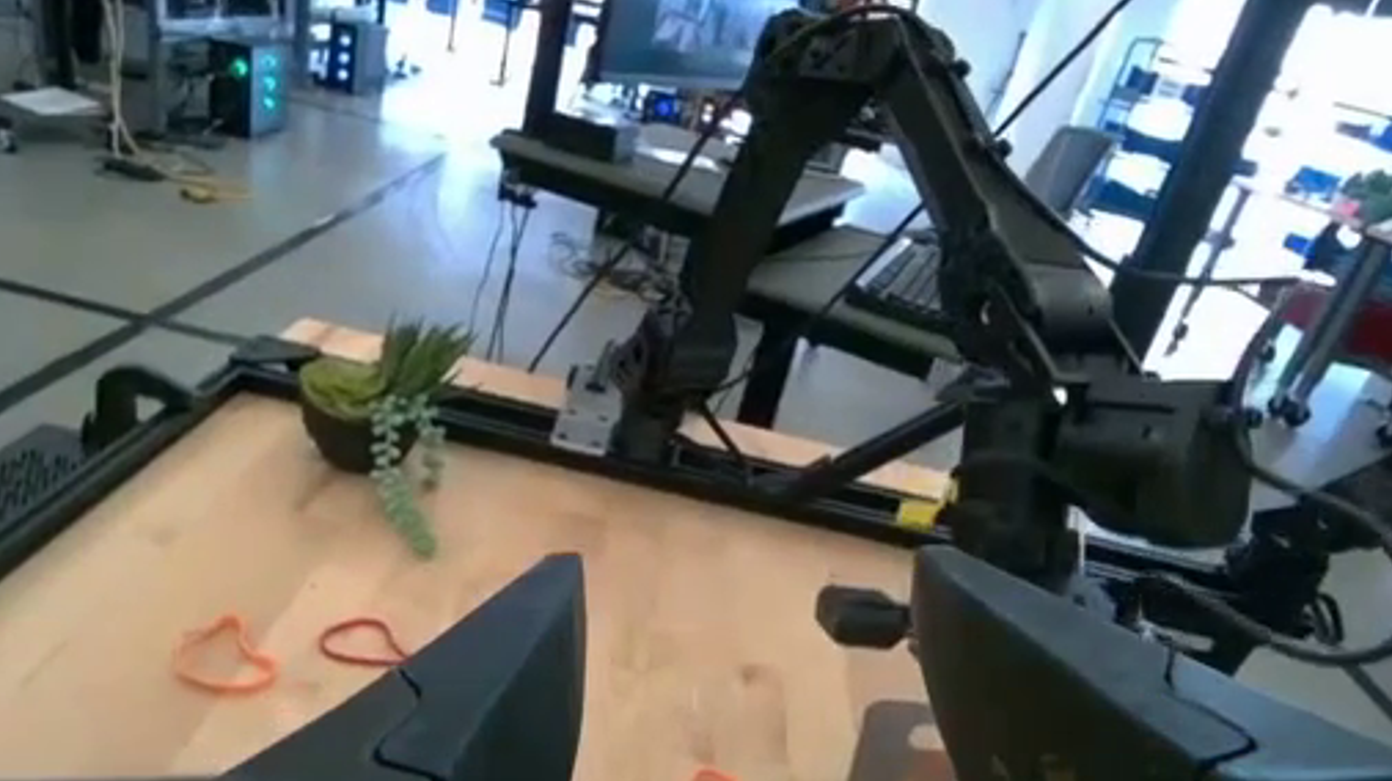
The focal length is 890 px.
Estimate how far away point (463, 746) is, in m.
0.062
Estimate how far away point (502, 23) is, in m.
4.921
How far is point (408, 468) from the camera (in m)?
0.712
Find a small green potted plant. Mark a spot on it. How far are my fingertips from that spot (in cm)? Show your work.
Where the fingertips would meet: at (744, 577), depth ~ 11.0 cm
Small green potted plant: at (364, 397), depth ~ 68.7 cm
Ahead = object depth - fingertip depth = 68.7 - 11.0 = 57.7 cm
Right of the fingertips ~ -23.9 cm
Down from the fingertips ~ -3.8 cm
Straight-line distance = sqrt(ahead**2 + right**2 + down**2) = sqrt(57.7**2 + (-23.9)**2 + (-3.8)**2) = 62.6 cm
